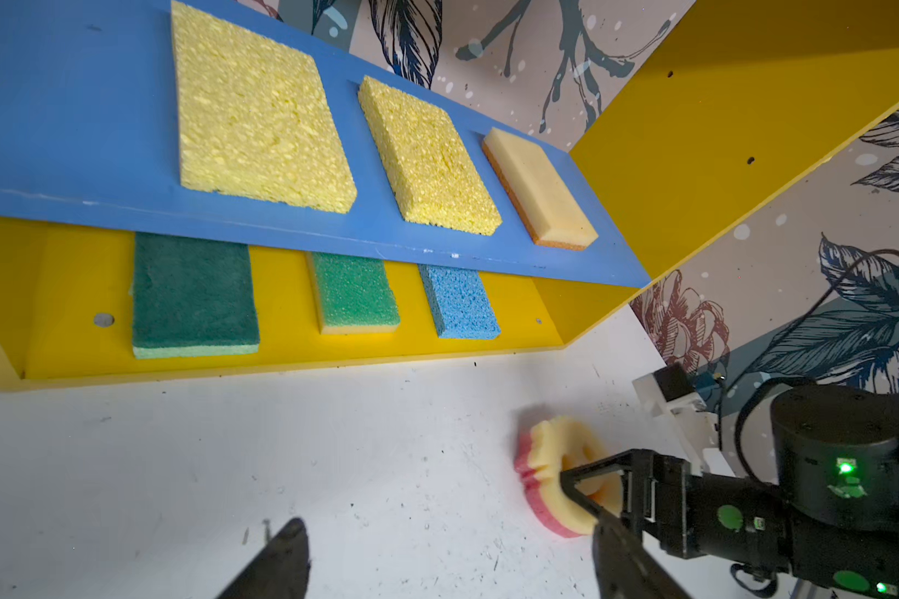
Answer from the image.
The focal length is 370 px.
Tell me if the lit LED at (x=844, y=469) is further right than the fingers.
A) No B) Yes
B)
How far ahead along the tool axis is the lit LED at (x=844, y=469) from the TCP?
A) 8.6 cm B) 27.4 cm C) 4.8 cm D) 15.3 cm
A)
